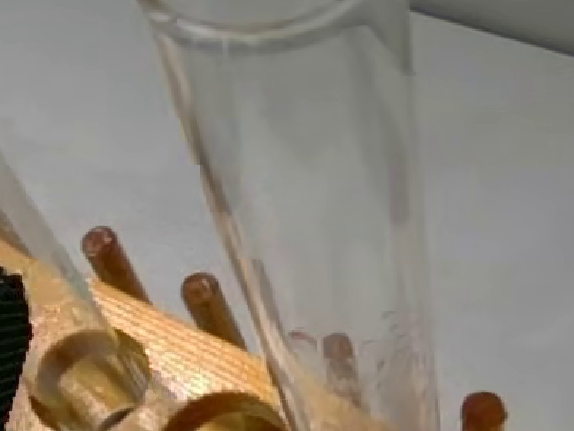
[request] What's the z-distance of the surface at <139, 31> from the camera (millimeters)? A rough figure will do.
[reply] 379 mm
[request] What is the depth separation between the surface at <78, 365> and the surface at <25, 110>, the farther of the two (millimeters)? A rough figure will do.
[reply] 194 mm
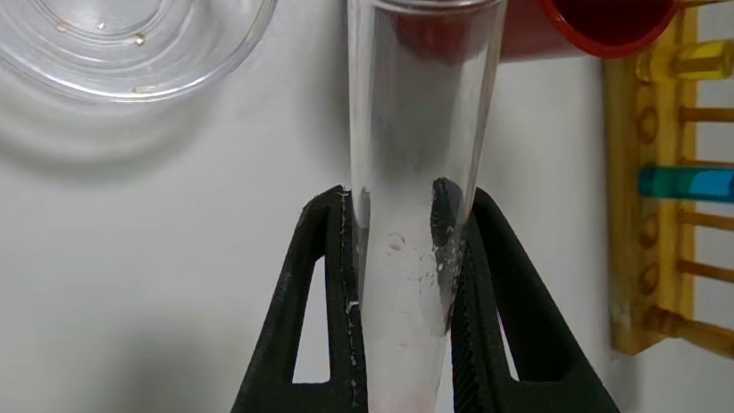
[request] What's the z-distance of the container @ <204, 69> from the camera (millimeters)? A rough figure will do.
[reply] 200 mm
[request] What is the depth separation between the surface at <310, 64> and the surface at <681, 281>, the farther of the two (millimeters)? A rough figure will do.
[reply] 130 mm
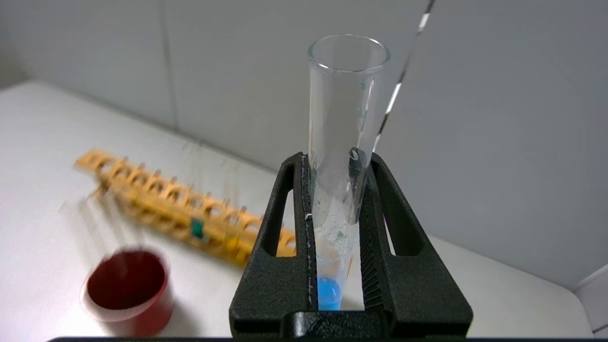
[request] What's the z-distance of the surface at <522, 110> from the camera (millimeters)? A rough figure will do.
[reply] 392 mm
